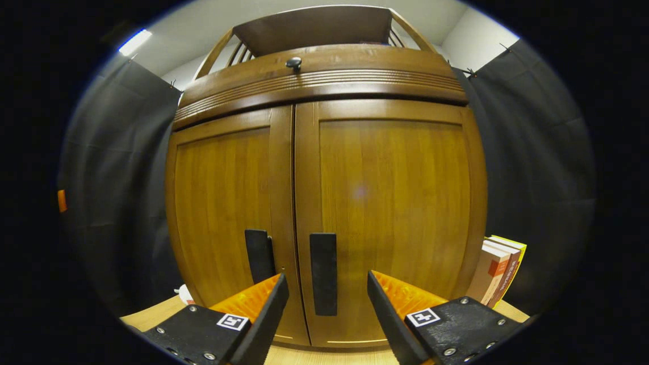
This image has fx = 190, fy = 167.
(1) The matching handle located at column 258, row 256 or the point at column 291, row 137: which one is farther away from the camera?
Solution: the point at column 291, row 137
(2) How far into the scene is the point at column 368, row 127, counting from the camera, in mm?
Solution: about 227mm
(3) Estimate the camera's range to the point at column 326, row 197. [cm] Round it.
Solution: about 23cm
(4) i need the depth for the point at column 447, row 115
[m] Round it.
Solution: about 0.21m
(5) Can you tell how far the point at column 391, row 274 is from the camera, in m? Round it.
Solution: about 0.21m
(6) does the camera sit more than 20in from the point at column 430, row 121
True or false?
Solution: false
